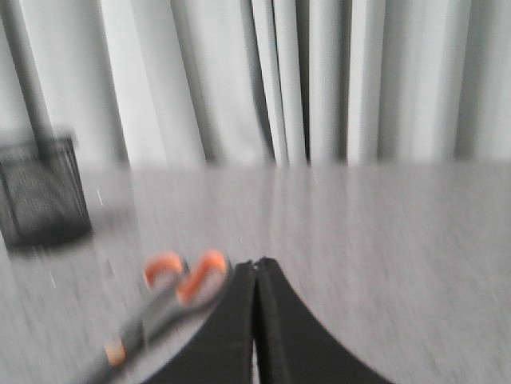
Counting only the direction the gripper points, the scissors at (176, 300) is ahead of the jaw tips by 14 cm.
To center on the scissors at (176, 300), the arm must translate left.
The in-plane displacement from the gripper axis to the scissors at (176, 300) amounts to 6 cm left and 11 cm down.
